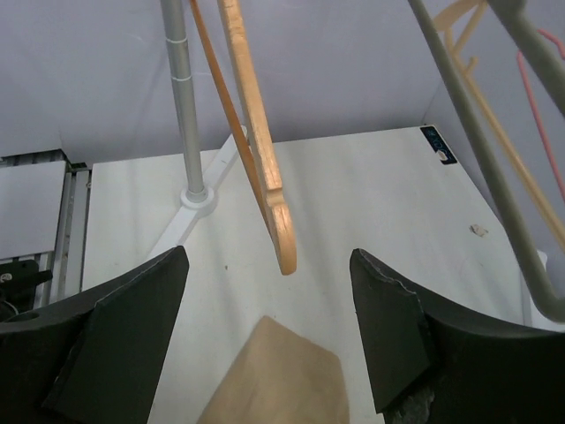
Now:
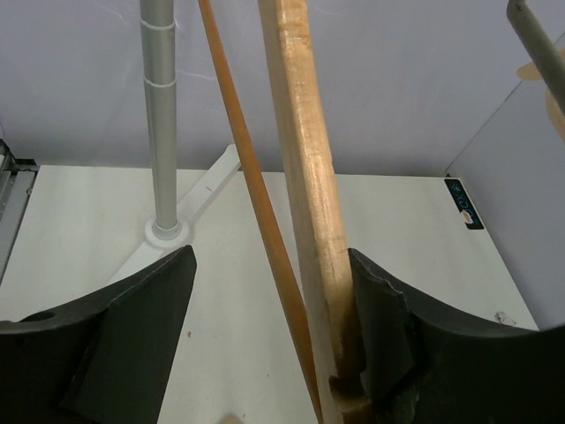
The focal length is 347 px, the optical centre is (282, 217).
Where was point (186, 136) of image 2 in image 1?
[200, 124]
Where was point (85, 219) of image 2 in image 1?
[134, 198]
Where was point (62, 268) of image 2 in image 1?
[125, 233]
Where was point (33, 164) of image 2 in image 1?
[85, 166]
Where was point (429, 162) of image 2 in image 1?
[405, 116]
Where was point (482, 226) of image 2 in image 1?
[455, 160]
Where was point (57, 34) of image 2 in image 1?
[97, 60]
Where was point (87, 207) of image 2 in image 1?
[134, 189]
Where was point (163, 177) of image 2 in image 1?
[191, 148]
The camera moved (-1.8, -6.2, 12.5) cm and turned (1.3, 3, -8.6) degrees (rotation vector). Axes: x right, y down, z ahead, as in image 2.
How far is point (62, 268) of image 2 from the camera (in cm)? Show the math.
Match in image 1: (125, 233)
Lens distortion: small
With the camera's turn undone = (125, 233) rotated by (-1.3, -3, 8.6) degrees = (101, 216)
Parallax in y = 216 - 268 = -52 px
Pixels from centre = 216 - 217 = -1 px
Depth = (focal length * move down - pixels from centre * move ahead) / parallax = (347 * (-6.2) - (-1) * 12.5) / (-52) = (-2151.4 - (-12.5)) / (-52) = -2138.9 / (-52) = 41.1 cm
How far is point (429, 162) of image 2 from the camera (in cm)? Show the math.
Match in image 1: (405, 116)
Lens distortion: small
With the camera's turn undone = (405, 116) rotated by (-1.3, -3, 8.6) degrees = (397, 144)
Parallax in x = 397 - 429 = -32 px
Pixels from centre = 397 - 282 = 115 px
Depth = (focal length * move right - pixels from centre * move ahead) / parallax = (347 * (-1.8) - 115 * 12.5) / (-32) = (-624.6 - 1437.5) / (-32) = -2062.1 / (-32) = 64.4 cm
